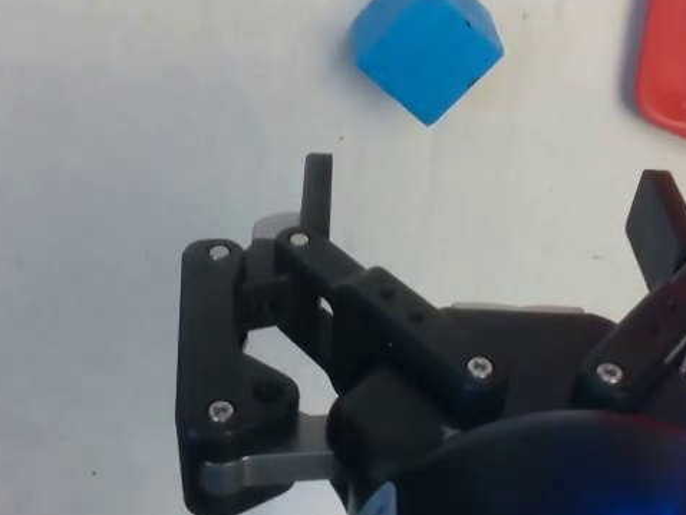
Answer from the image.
As far as I can tell, the spot at column 115, row 5 is 45 centimetres from the camera.
From the camera's viewpoint, the farther of the blue cube at column 426, row 36 and the spot at column 132, row 125 is the spot at column 132, row 125.
From the viewpoint of this photo, the spot at column 151, row 438 is 63 centimetres away.
The distance between the lens and the spot at column 481, row 29 is 40 centimetres.
